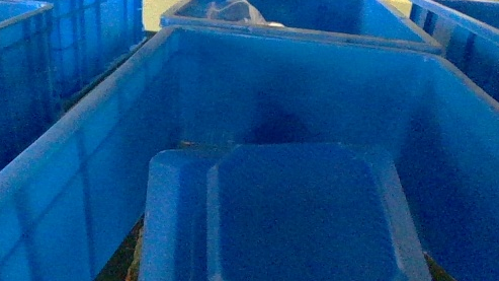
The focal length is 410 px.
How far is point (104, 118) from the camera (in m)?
0.29
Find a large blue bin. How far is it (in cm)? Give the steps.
Pixel: (282, 252)
Endpoints: (142, 253), (421, 253)
Size in the image = 421 - 142 = 279 px
Real size ≈ 4.5 cm
Depth = focal length * real size / size in the image = 410 * 4.5 / 279 = 6.6 cm
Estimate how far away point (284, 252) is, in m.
0.06
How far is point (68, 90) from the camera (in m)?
0.65
